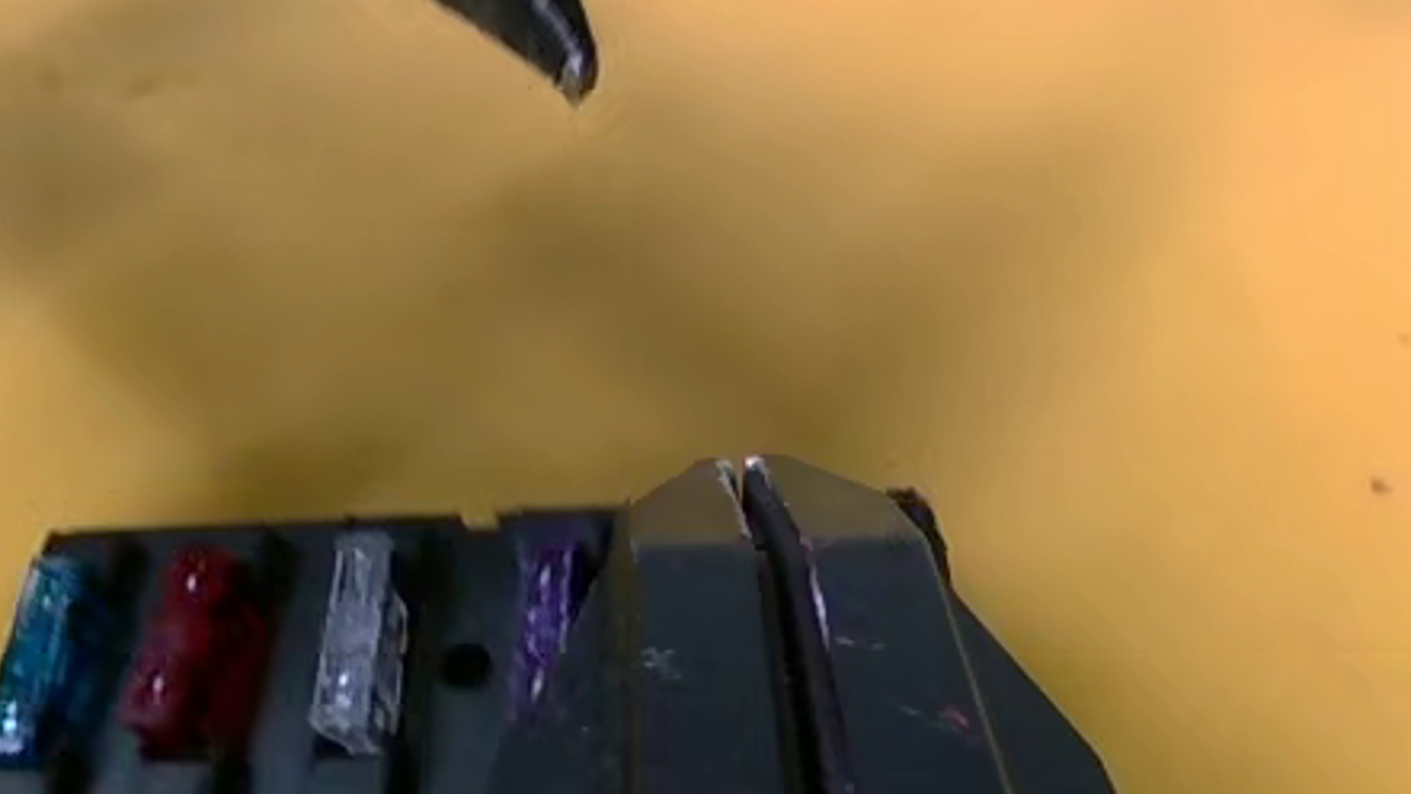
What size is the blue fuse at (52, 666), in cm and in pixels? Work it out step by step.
Actual size ≈ 2.1 cm
Opposite edges: (20, 767), (87, 563)
Size in pixels = √((87 - 20)² + (767 - 563)²) = 215 px
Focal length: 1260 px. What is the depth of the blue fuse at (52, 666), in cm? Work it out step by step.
Depth = focal length × actual size / size in pixels = 1260 × 2.1 / 215 = 12.3 cm
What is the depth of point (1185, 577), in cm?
14.1
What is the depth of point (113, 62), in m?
0.21
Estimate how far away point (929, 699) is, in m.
0.07
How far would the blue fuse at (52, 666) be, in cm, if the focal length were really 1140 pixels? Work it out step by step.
Depth = focal length × actual size / size in pixels = 1140 × 2.1 / 215 = 11.1 cm
